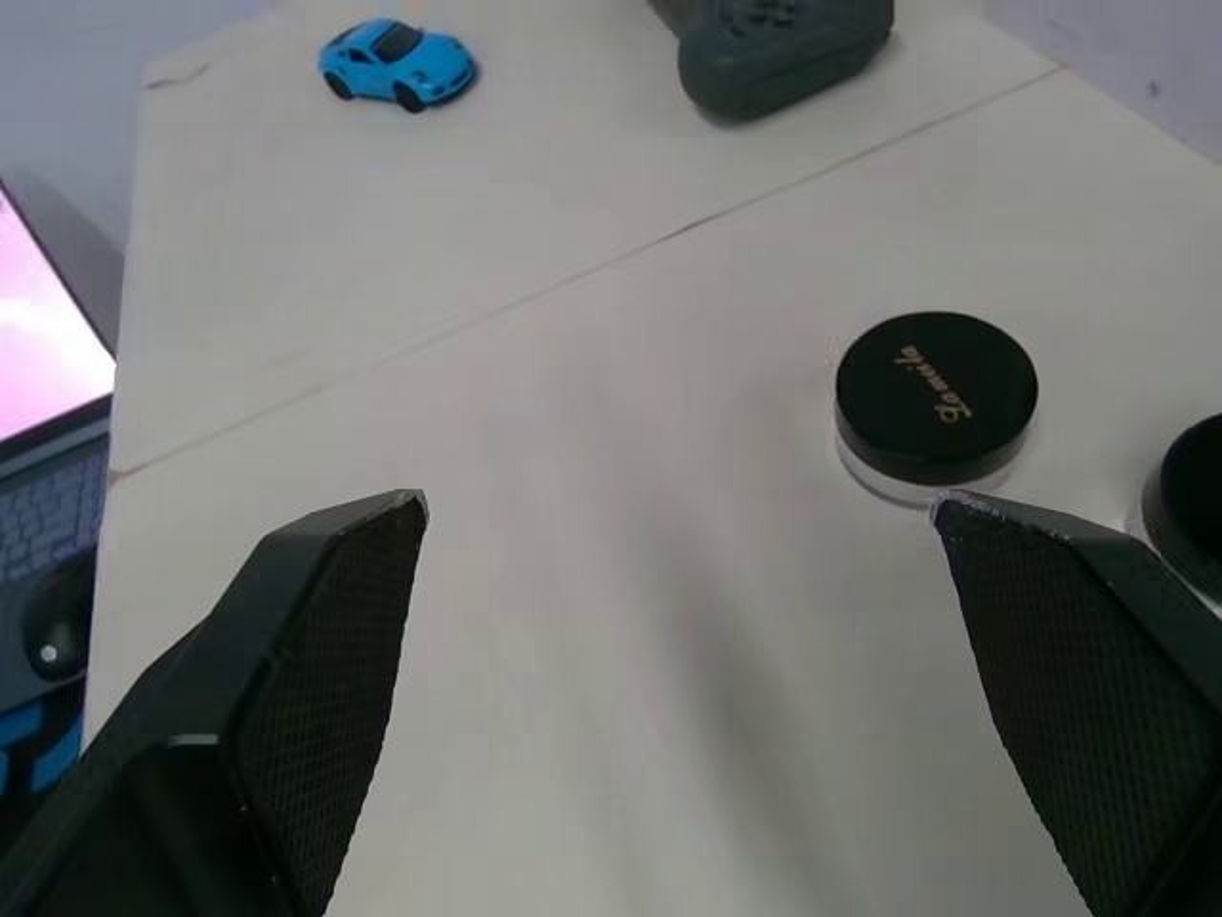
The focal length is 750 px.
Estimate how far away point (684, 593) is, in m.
0.215
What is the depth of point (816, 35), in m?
0.315
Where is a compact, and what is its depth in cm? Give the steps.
Position in the image: (936, 386)
Endpoints: (837, 409), (1033, 409)
Apparent span = 1033 - 837 = 196 px
True span ≈ 5.0 cm
Distance = focal length · true span / apparent span = 750 · 5.0 / 196 = 19.1 cm
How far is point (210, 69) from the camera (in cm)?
56.5
